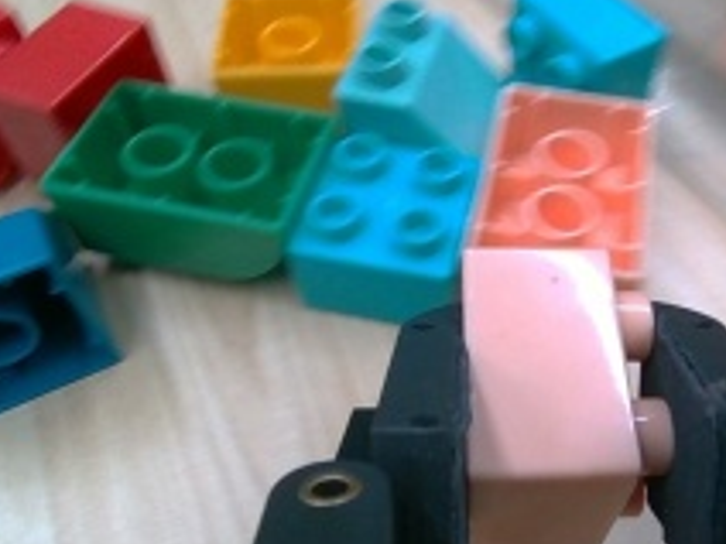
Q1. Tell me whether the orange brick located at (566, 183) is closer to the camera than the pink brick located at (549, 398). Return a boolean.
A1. false

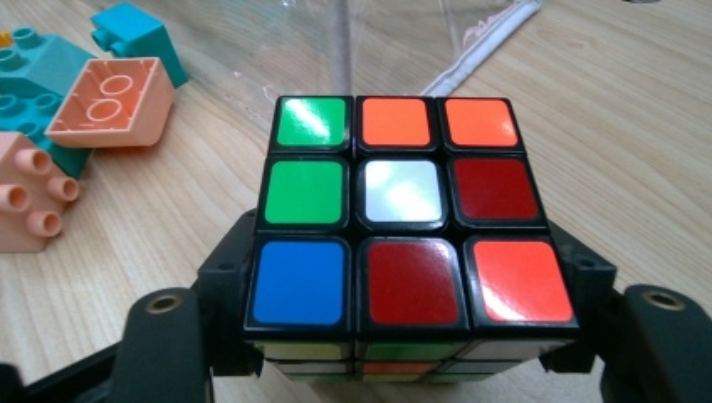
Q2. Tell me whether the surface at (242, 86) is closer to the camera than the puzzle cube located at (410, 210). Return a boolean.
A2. false

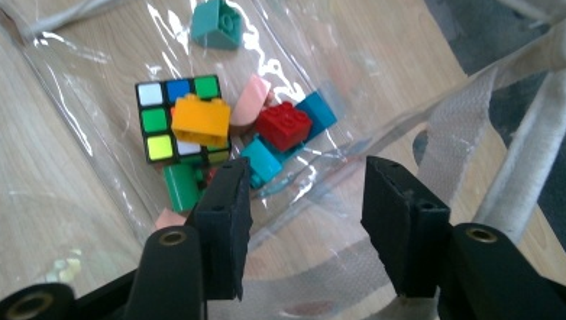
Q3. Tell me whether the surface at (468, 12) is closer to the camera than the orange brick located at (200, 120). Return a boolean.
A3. false

